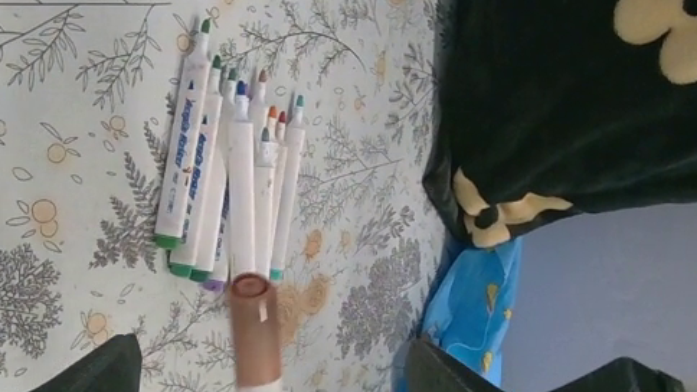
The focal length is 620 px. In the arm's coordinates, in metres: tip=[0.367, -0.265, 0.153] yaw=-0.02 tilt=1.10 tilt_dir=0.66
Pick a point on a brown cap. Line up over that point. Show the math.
Brown cap: at (254, 297)
Spot straight below the gripper: (232, 335)
Offset right in the image ≈ 0.005 m
Offset up in the image ≈ 0.009 m
Image right, in the arm's axes = (cos(yaw), sin(yaw)) = (cos(-0.02), sin(-0.02)) = (1.000, -0.020)
Image up, in the arm's axes = (-sin(yaw), cos(yaw)) = (0.020, 1.000)
Move = offset right * image right + offset up * image up = 0.005 * (1.000, -0.020) + 0.009 * (0.020, 1.000) = (0.005, 0.009) m
Goal = tip + move = (0.367, -0.265) + (0.005, 0.009) = (0.372, -0.256) m
Distance to move = sqrt(0.005^2 + 0.009^2) = 0.010 m
Lined up already (within 0.02 m)? 0.010 < 0.02, so yes
